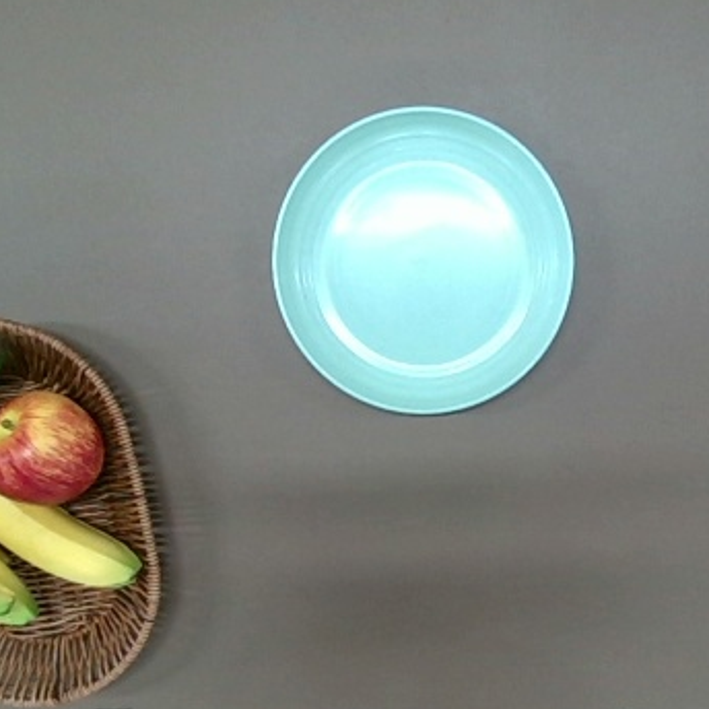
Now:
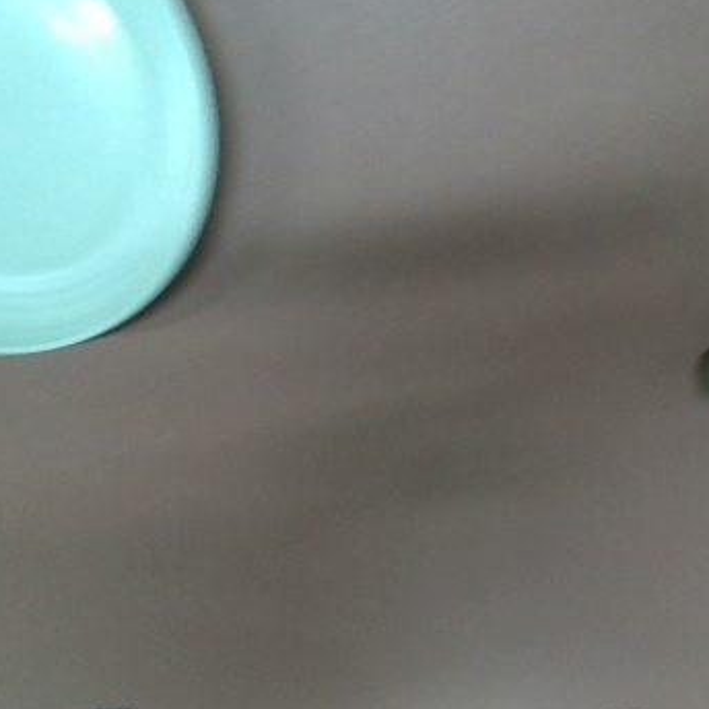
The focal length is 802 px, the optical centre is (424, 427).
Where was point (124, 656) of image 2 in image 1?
[400, 657]
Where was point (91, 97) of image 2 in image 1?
[490, 262]
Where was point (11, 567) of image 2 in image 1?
[339, 572]
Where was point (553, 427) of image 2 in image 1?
out of view
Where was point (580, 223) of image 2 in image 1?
out of view
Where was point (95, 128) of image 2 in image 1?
[487, 281]
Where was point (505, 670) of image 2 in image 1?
out of view
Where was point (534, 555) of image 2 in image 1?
out of view
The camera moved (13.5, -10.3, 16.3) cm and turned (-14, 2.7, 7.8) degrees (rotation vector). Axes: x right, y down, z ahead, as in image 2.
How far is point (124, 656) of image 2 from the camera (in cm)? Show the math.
Match in image 1: (400, 657)
Lens distortion: small
Corrected for the turn = (400, 657) rotated by (14, -2.7, -7.8) degrees = (381, 459)
Disparity in x = 381 - 124 = 257 px
Pixels from centre = 381 - 424 = -43 px
Depth = (focal length · move right - pixels from centre · move ahead) / disparity = (802 · 13.5 - (-43) · 16.3) / 257 = (10827 - (-700.9)) / 257 = 11527.9 / 257 = 44.9 cm
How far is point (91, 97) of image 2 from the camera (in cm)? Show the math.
Match in image 1: (490, 262)
Lens distortion: small
Corrected for the turn = (490, 262) rotated by (14, -2.7, -7.8) degrees = (417, 38)
Disparity in x = 417 - 91 = 326 px
Pixels from centre = 417 - 424 = -7 px
Depth = (focal length · move right - pixels from centre · move ahead) / disparity = (802 · 13.5 - (-7) · 16.3) / 326 = (10827 - (-114.1)) / 326 = 10941.1 / 326 = 33.6 cm
